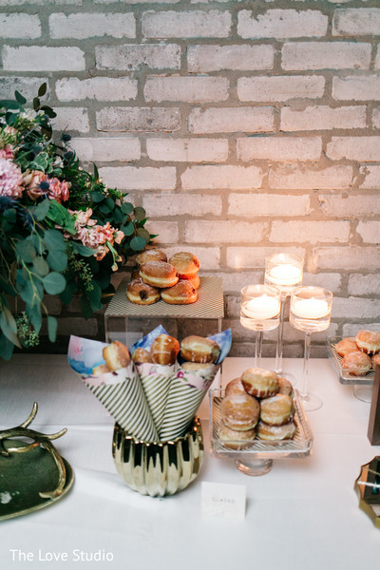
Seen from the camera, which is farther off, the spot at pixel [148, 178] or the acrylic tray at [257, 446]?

the spot at pixel [148, 178]

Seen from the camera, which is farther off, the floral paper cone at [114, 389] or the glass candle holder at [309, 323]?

the glass candle holder

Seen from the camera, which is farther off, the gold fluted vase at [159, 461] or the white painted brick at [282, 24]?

the white painted brick

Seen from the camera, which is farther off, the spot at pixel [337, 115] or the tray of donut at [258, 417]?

the spot at pixel [337, 115]

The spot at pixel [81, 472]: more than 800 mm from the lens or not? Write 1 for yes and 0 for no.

1

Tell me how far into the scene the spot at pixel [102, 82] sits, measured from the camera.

around 69.8 in

